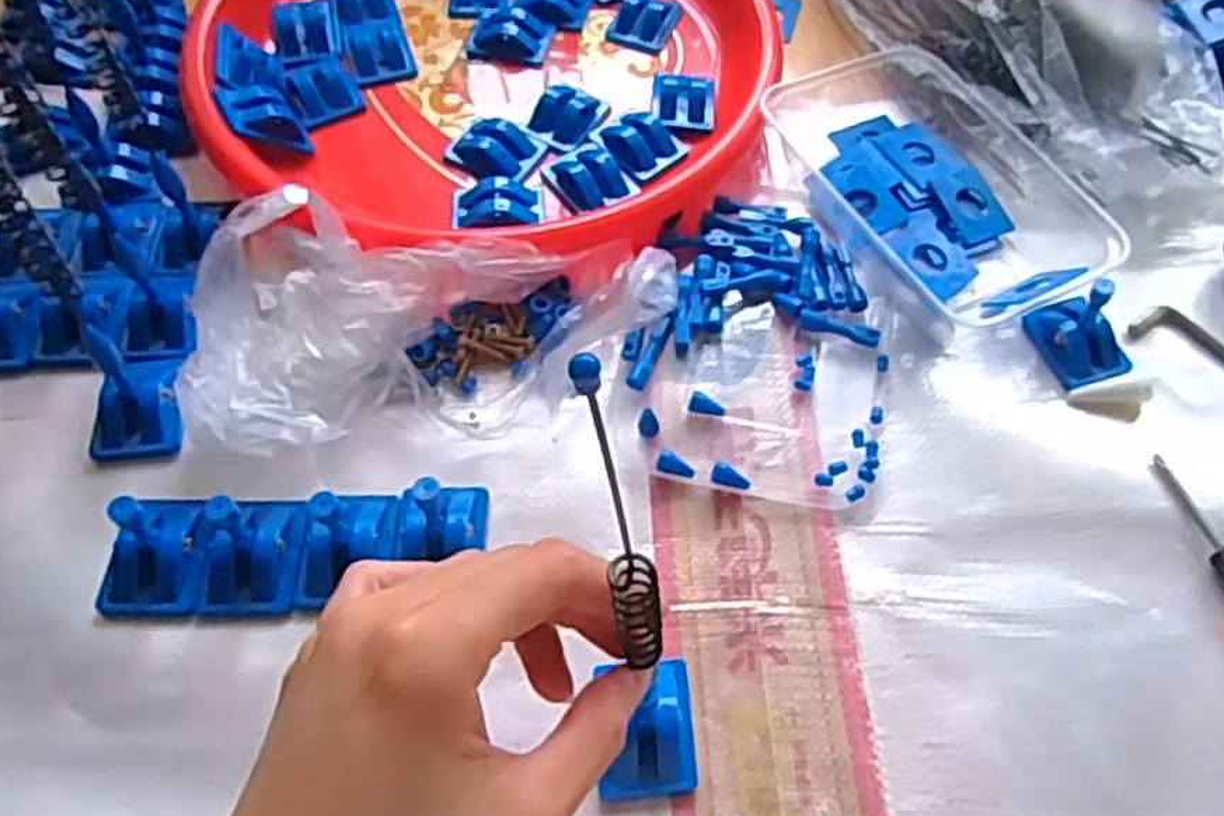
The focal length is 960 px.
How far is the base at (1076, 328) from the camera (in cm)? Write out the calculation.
Edge pixels: (1022, 329), (1113, 286)
Actual size ≈ 4.6 cm
Size in pixels = √((1113 - 1022)² + (329 - 286)²) = 101 px
Depth = focal length × actual size / size in pixels = 960 × 4.6 / 101 = 43.7 cm
